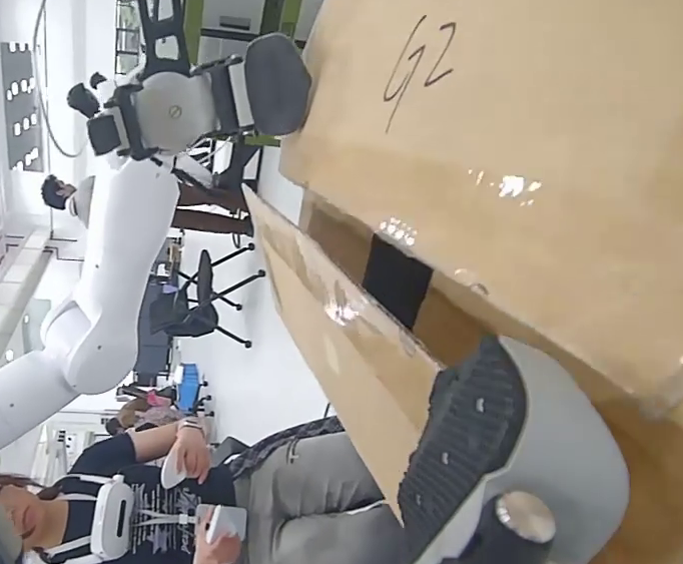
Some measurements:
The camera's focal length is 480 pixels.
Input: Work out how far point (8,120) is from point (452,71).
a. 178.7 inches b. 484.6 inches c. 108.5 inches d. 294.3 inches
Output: d. 294.3 inches
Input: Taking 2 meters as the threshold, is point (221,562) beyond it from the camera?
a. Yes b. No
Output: b. No
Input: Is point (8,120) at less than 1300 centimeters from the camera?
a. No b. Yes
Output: b. Yes
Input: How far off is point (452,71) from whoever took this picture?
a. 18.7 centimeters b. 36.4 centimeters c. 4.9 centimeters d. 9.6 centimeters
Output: a. 18.7 centimeters
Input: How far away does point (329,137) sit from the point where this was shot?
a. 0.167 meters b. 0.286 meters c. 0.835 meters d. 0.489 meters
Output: b. 0.286 meters
